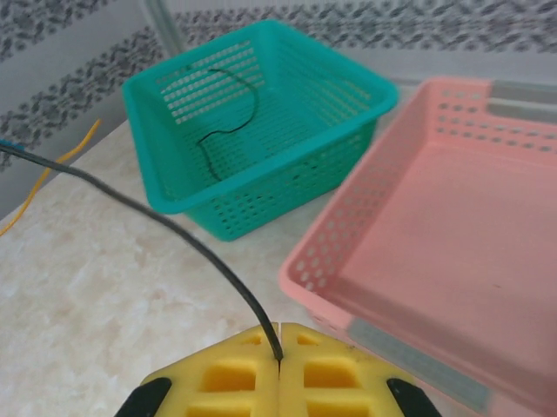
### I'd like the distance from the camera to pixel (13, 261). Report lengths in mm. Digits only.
465

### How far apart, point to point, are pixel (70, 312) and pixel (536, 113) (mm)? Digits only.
526

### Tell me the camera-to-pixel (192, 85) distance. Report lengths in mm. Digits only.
557

